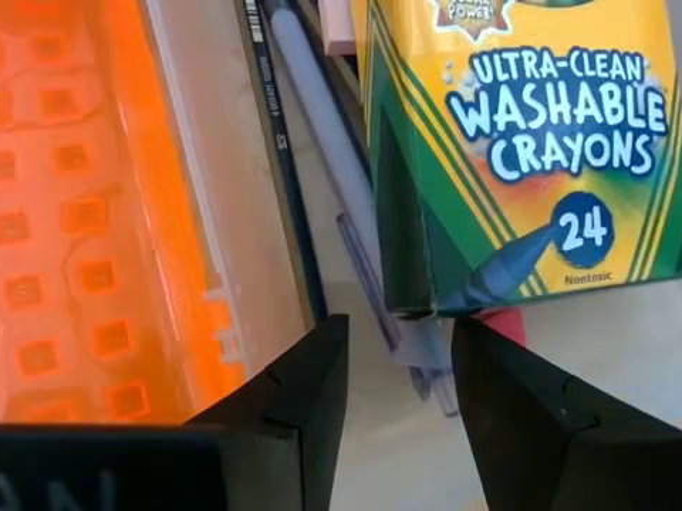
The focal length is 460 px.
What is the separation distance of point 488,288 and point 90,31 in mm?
131

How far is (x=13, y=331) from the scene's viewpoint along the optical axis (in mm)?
120

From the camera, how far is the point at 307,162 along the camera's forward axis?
0.427ft

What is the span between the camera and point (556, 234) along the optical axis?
0.087 meters

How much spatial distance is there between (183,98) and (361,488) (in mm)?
121

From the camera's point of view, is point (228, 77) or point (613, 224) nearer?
point (613, 224)

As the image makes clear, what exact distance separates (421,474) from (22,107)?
0.150 m

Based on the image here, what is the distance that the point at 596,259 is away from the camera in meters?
0.087

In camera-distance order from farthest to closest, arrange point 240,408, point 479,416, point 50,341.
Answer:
point 50,341 > point 479,416 > point 240,408

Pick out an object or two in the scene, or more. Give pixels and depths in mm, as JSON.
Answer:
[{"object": "dark pencil", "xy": [272, 115], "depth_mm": 130}, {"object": "grey-purple pen", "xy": [327, 156], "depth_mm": 126}, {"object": "yellow-green crayon box", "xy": [526, 141], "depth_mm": 88}]

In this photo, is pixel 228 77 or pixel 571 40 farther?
pixel 228 77

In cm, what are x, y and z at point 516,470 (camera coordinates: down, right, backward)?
(3.4, 2.8, -7.1)

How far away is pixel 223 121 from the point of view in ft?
0.437

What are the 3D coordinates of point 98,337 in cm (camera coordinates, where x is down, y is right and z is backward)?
(2.1, -6.3, -12.2)

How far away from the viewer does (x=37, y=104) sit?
0.129 meters

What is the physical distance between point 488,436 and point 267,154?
0.303 ft

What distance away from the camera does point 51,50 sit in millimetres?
131

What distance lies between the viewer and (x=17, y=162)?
126mm
